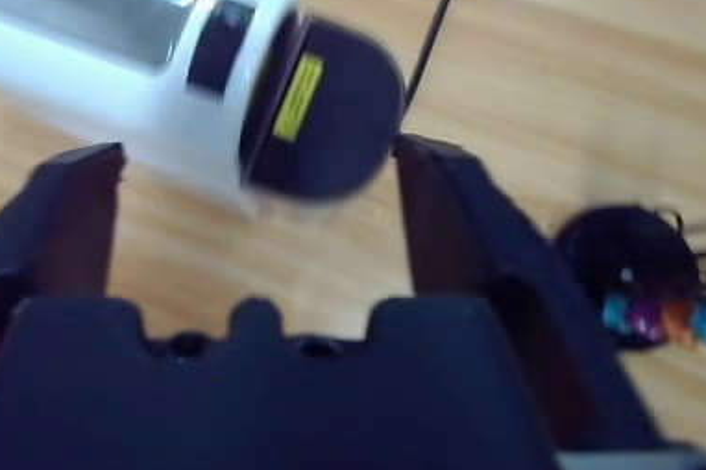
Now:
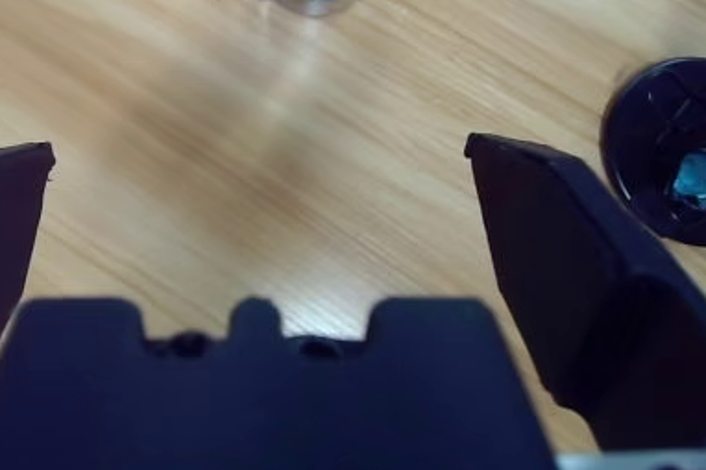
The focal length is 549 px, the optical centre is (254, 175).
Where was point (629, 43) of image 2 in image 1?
[554, 201]
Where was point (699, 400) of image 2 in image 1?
on the gripper
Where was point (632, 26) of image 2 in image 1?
[554, 186]
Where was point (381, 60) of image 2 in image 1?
[372, 248]
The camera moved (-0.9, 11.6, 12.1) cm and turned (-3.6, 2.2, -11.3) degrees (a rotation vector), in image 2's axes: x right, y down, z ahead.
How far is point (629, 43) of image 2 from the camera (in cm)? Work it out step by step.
Match in image 1: (554, 201)
Lens distortion: small
Without the rotation = (554, 201) rotated by (3.6, -2.2, 11.3) degrees = (519, 221)
Parallax in y = 221 - 43 = 178 px
Pixels from centre = 221 - 175 = 46 px
Depth = (focal length * move down - pixels from centre * move ahead) / parallax = (549 * 11.6 - 46 * 12.1) / 178 = (6368.4 - 556.6) / 178 = 5811.8 / 178 = 32.7 cm
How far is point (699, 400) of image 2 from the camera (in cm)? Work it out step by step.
Match in image 1: it moves with the camera, so can't triangulate
Depth by eye: about 6.4 cm
